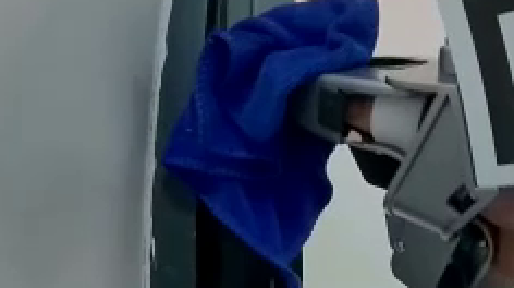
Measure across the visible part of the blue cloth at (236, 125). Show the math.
True size ≈ 7.8 cm
Endpoints: (185, 111), (330, 152)
Size in the image = sqrt((330 - 185)^2 + (152 - 111)^2) = 151 px
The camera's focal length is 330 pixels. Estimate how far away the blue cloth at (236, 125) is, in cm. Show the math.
Depth = focal length * true size / size in the image = 330 * 7.8 / 151 = 17.0 cm
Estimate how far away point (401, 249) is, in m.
0.152
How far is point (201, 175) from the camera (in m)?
0.163
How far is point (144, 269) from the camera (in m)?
0.178
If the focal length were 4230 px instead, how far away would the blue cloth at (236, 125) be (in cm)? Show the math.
Depth = focal length * true size / size in the image = 4230 * 7.8 / 151 = 218.5 cm
